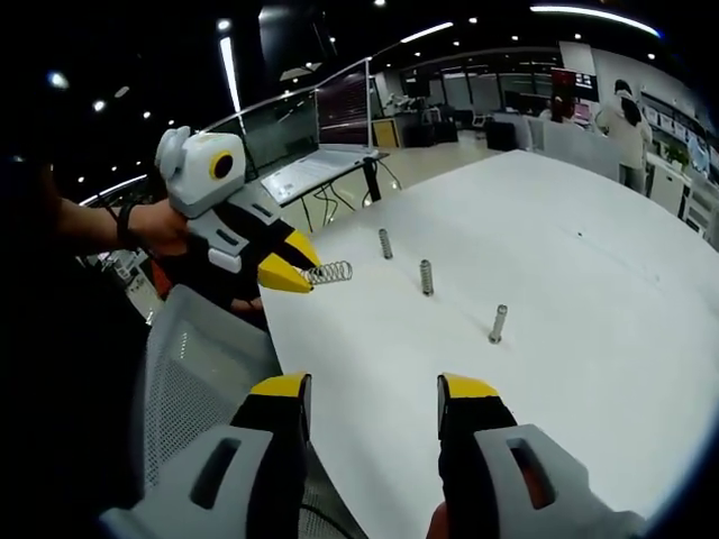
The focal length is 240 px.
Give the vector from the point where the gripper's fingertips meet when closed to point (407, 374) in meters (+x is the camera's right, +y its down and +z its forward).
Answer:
(0.040, 0.053, 0.129)

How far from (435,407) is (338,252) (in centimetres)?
35.9

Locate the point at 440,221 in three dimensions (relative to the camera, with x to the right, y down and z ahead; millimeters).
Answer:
(156, -115, 491)

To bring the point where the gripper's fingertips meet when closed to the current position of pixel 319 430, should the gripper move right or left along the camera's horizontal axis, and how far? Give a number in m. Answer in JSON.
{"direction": "left", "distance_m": 0.059}

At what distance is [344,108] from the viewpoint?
51.3cm

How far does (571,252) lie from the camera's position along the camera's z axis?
12.51 inches

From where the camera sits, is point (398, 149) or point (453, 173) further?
point (398, 149)

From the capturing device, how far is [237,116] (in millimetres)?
4071

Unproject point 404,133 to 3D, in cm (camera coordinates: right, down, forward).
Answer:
(75.7, -297.7, 431.7)

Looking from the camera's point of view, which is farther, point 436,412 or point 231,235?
point 436,412

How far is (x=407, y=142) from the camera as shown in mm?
4399

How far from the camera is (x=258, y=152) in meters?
4.830

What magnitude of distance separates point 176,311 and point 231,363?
10.0cm

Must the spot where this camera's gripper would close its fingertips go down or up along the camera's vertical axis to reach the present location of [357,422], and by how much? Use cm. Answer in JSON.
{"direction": "down", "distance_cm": 9.9}

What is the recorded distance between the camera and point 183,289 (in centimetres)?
25.3

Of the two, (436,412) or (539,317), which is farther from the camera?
(539,317)

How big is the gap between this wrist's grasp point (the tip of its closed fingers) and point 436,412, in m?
0.134

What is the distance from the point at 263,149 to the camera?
15.894 feet

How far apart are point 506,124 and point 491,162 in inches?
151.12

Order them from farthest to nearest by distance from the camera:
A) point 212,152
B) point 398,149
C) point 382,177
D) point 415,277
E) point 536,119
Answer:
point 398,149 → point 382,177 → point 536,119 → point 415,277 → point 212,152

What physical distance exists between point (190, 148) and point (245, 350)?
273mm

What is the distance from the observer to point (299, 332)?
344 mm

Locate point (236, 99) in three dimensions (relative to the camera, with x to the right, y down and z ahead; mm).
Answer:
(-3149, -4176, 3826)

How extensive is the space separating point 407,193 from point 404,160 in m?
3.599

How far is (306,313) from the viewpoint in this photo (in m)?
0.374

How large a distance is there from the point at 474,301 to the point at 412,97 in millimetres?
5533

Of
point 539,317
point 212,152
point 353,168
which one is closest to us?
point 212,152
